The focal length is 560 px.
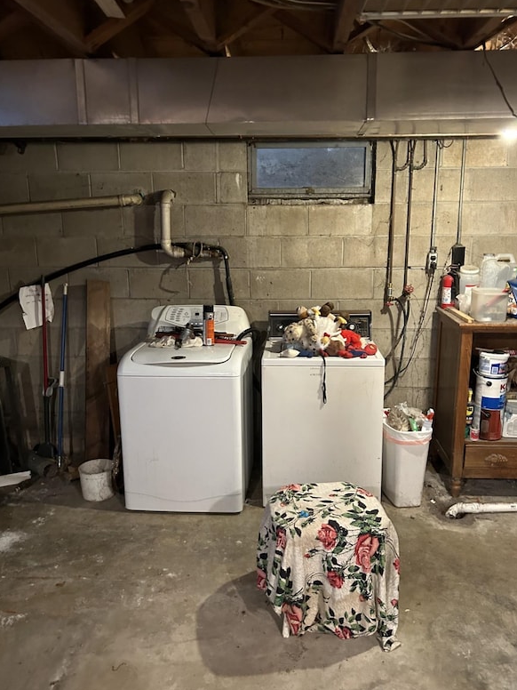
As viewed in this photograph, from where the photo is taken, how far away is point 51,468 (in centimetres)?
322

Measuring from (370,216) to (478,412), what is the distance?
4.09 feet

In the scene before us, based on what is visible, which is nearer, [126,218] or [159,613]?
[159,613]

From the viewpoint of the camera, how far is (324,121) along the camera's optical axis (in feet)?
7.96

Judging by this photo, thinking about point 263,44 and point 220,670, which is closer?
point 220,670

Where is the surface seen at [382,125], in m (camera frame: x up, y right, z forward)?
(0.99, 0.56, 2.51)

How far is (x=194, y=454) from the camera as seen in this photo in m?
2.77

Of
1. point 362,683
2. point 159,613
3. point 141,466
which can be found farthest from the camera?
point 141,466

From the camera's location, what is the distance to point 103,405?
11.1 feet

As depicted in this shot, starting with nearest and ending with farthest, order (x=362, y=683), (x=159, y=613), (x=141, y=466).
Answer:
(x=362, y=683)
(x=159, y=613)
(x=141, y=466)

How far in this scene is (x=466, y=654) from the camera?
1899 millimetres

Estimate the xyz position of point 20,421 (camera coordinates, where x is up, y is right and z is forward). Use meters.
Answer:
(-0.46, -1.44, 3.39)

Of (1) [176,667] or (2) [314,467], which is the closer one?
(1) [176,667]

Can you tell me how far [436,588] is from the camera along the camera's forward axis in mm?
2246

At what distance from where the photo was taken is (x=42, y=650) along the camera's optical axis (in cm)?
196

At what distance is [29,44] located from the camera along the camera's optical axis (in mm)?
2824

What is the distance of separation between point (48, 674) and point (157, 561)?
67 cm

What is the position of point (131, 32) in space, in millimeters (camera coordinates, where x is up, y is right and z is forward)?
(1545, -626, 2766)

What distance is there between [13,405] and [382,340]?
221 cm

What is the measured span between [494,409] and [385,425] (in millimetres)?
555

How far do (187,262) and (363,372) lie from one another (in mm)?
1271

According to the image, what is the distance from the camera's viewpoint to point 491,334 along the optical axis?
125 inches

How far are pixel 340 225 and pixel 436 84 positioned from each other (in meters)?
1.01
